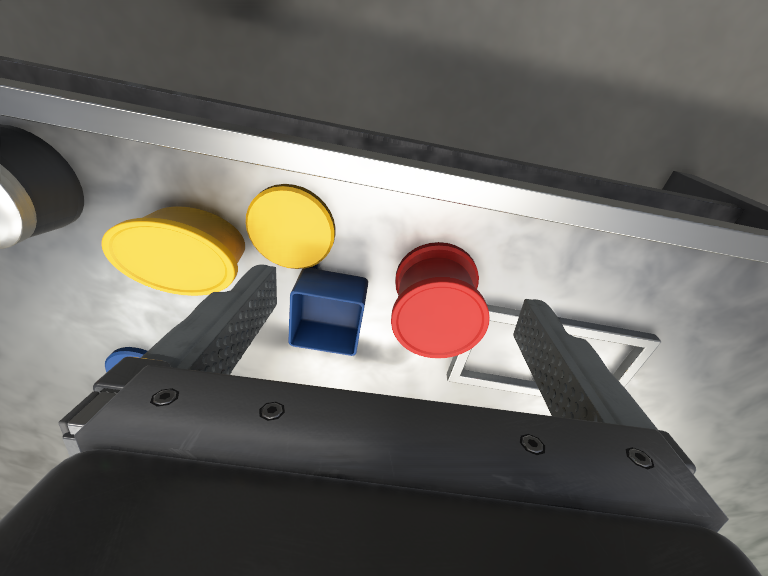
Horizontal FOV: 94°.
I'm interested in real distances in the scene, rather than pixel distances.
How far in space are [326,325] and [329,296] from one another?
0.271ft

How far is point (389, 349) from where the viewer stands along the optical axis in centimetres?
45.4

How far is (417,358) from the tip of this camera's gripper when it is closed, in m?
0.311

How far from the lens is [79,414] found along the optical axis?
75 mm

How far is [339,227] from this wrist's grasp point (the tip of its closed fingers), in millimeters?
219

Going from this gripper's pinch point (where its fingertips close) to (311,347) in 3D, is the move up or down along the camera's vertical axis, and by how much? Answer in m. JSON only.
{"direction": "down", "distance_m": 0.059}

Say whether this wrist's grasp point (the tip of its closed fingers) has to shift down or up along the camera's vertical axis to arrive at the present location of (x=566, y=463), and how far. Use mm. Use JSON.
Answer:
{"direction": "down", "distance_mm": 26}

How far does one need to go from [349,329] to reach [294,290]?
10.0cm

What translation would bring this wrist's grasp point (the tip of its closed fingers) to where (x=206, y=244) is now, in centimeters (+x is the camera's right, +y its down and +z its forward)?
(-16.6, -4.5, 15.8)

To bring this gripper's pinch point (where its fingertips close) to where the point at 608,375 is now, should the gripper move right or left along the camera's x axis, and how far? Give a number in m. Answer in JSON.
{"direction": "right", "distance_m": 0.065}

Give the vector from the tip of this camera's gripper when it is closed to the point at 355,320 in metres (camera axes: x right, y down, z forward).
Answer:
(-0.040, 0.032, 0.261)

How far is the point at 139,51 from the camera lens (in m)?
1.028

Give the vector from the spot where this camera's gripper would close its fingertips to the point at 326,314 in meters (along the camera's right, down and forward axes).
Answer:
(-0.074, 0.025, 0.258)

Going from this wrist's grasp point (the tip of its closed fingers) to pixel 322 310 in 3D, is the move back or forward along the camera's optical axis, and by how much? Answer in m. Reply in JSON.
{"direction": "forward", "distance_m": 0.255}

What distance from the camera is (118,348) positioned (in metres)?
0.477

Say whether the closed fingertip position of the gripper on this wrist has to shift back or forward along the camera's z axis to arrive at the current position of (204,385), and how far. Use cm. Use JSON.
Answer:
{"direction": "back", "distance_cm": 9.1}

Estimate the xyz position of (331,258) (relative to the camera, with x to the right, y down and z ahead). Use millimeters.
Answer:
(-57, -32, 386)

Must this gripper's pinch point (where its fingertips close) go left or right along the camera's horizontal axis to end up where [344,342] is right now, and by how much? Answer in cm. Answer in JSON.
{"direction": "left", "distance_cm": 5.1}

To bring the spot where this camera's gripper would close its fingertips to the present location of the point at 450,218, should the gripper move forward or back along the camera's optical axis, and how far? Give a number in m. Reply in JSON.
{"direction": "forward", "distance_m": 0.191}

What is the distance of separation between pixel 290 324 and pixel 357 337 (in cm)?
7.1
